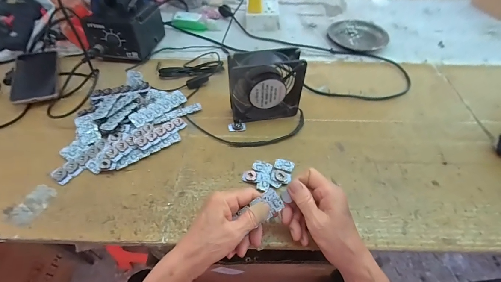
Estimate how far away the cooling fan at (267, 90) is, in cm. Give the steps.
Edges: (227, 70), (306, 70)
Real size ≈ 13.3 cm
Apparent size = 306 - 227 = 79 px
Focal length ≈ 260 px
Distance = focal length × real size / apparent size = 260 × 13.3 / 79 = 43.8 cm
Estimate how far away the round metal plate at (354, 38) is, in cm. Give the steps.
Edges: (326, 31), (389, 41)
Real size ≈ 16.1 cm
Apparent size = √((389 - 326)² + (41 - 31)²) = 64 px
Distance = focal length × real size / apparent size = 260 × 16.1 / 64 = 65.4 cm
